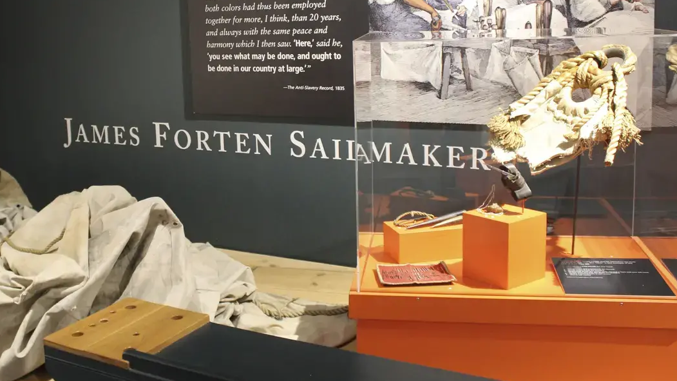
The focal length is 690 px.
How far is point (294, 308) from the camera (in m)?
2.541
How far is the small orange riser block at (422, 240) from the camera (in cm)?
220.7
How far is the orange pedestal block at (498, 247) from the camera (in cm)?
200.6
